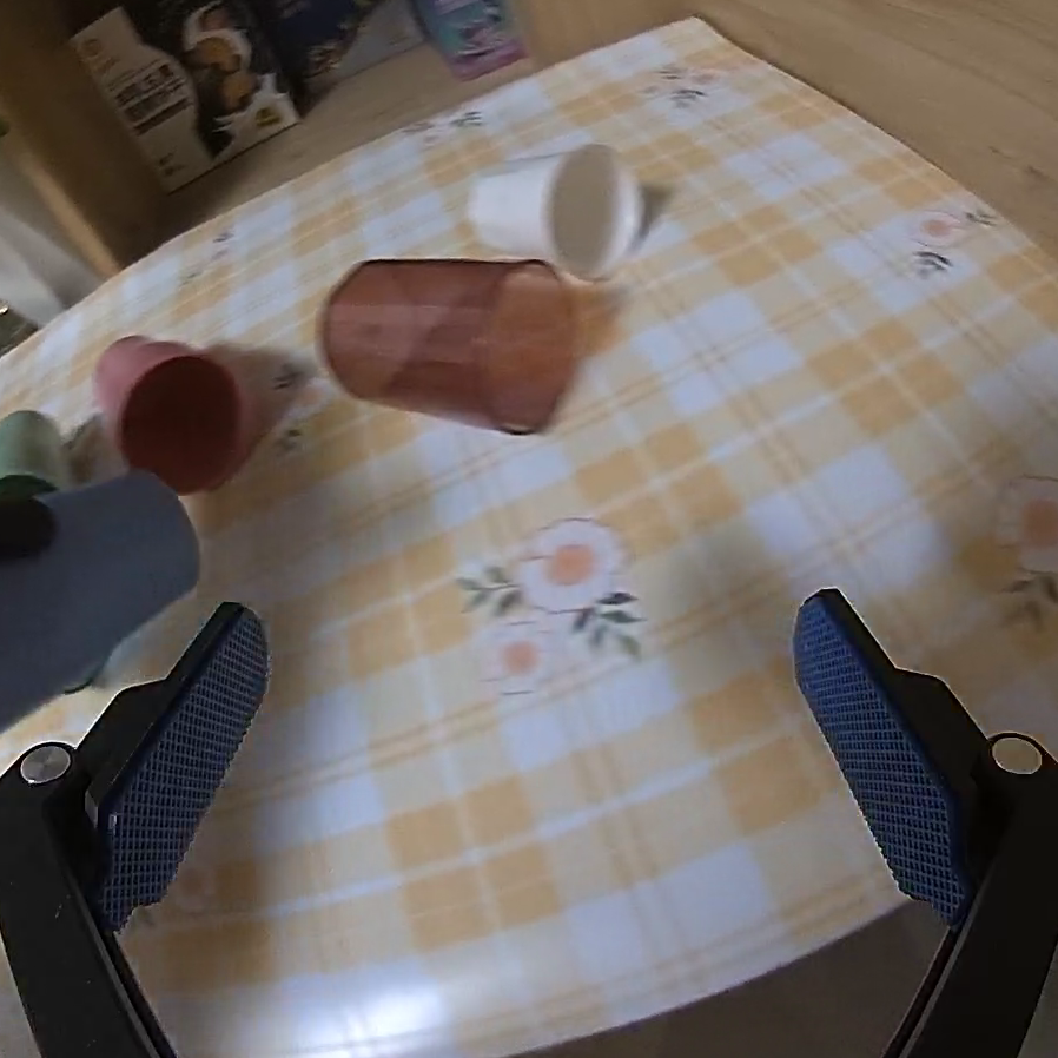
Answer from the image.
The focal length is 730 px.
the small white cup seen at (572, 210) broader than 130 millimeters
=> no
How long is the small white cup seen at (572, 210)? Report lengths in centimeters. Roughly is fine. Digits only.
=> 8
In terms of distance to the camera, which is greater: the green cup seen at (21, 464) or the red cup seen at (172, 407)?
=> red cup
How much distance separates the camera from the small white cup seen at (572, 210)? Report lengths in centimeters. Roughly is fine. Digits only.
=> 33
